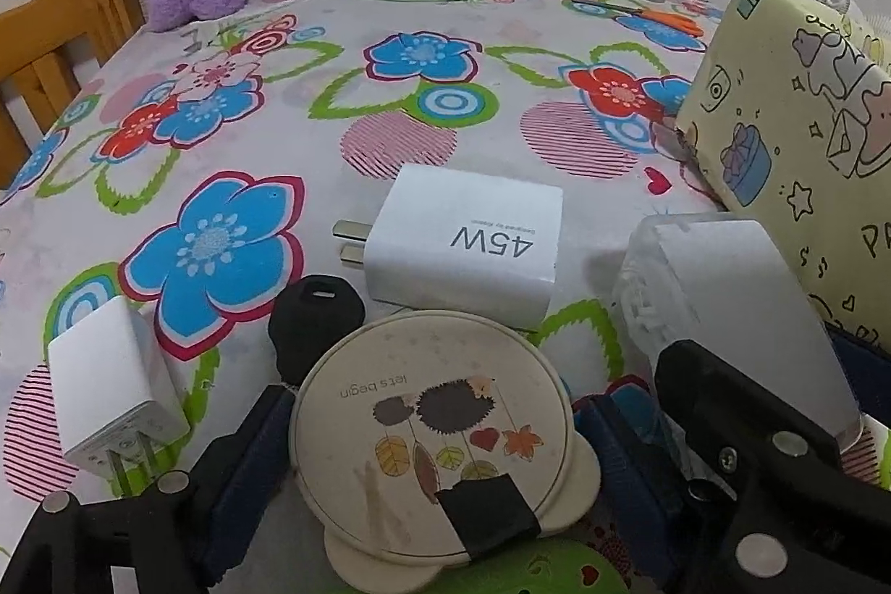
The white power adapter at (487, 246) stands 26 mm high.
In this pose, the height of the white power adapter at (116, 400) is 24 mm.
